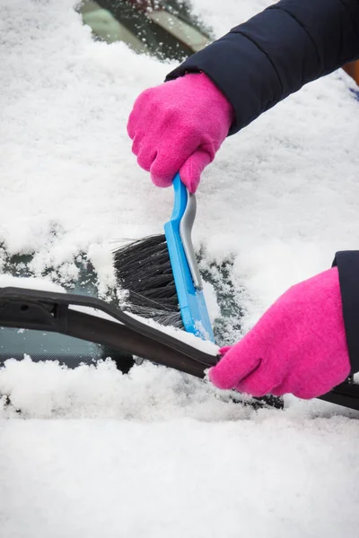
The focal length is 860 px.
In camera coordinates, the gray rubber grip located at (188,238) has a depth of 108.1cm.
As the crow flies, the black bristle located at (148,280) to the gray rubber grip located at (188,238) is 7.3cm.
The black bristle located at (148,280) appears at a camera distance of 107.8cm.
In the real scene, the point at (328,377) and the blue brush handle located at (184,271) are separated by 23.8cm, point to point.
